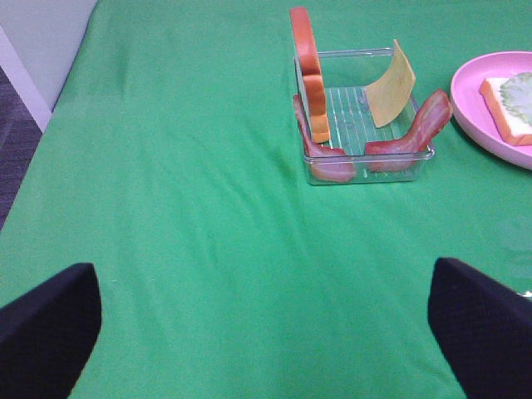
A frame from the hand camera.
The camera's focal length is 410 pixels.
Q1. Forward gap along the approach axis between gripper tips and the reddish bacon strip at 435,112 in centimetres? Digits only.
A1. 31.3

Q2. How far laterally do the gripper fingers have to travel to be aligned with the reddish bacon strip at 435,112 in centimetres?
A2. right by 17.8

